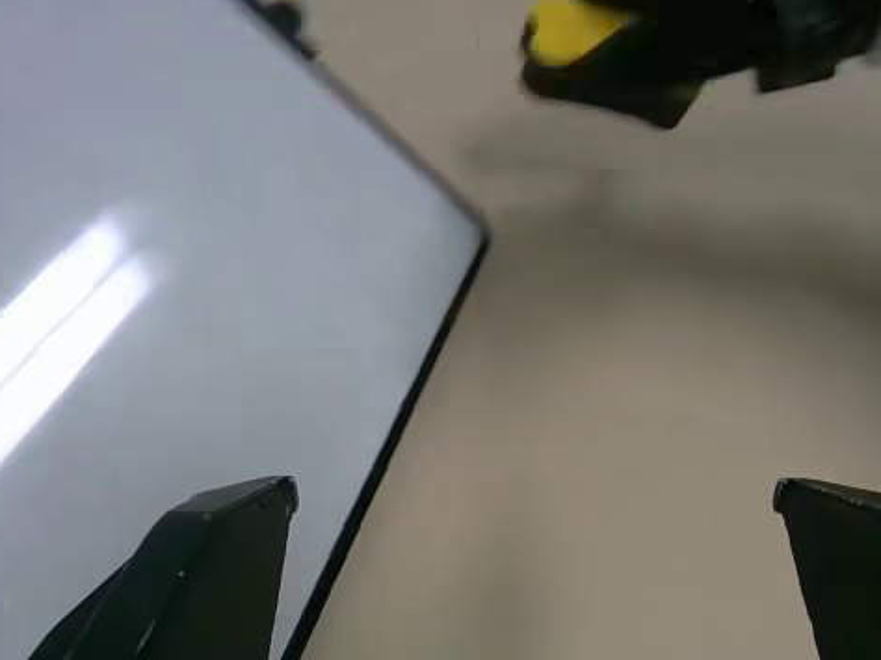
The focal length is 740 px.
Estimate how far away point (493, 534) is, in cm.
21.9
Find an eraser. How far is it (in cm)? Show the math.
Location: (573, 26)
Edges: (528, 29), (621, 29)
Apparent span = 621 − 528 = 93 px
Actual span ≈ 3.2 cm
Depth = focal length × actual span / apparent span = 740 × 3.2 / 93 = 25.5 cm
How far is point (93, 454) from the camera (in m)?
0.169
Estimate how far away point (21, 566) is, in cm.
15.2
